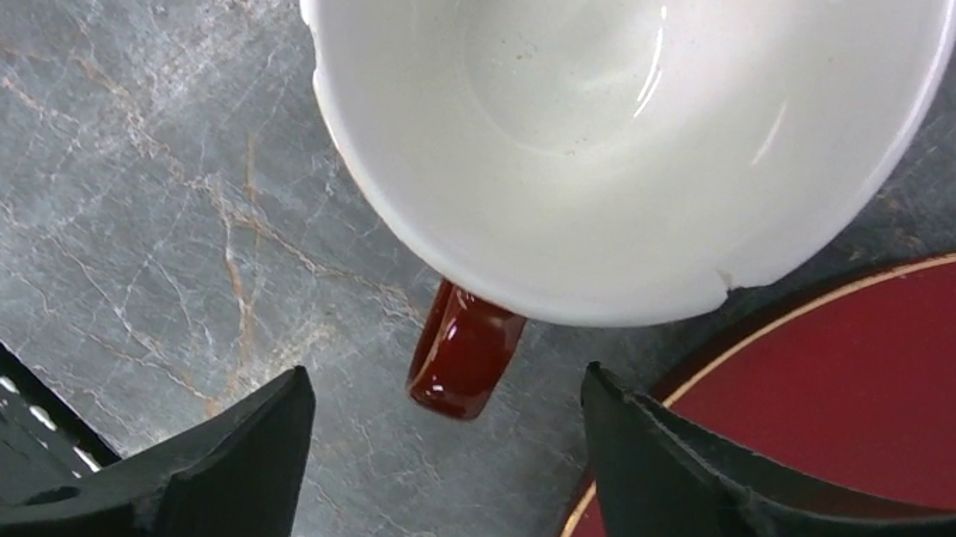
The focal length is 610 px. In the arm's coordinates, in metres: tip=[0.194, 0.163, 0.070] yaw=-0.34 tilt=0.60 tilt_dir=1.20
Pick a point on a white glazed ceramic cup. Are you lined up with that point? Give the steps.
White glazed ceramic cup: pixel (620, 128)
Going straight down, the gripper lands at: (447, 381)
Error right in the image ≈ 0.049 m
Error up in the image ≈ 0.061 m
Image right, in the arm's axes = (cos(yaw), sin(yaw)) = (cos(-0.34), sin(-0.34)) = (0.943, -0.333)
Image up, in the arm's axes = (-sin(yaw), cos(yaw)) = (0.333, 0.943)
Move = error right * image right + error up * image up = 0.049 * (0.943, -0.333) + 0.061 * (0.333, 0.943) = (0.067, 0.041) m
Goal = tip + move = (0.194, 0.163) + (0.067, 0.041) = (0.261, 0.204) m
Distance to move = sqrt(0.067^2 + 0.041^2) = 0.079 m
Lined up (within 0.02 m)? 0.079 >= 0.02, so no
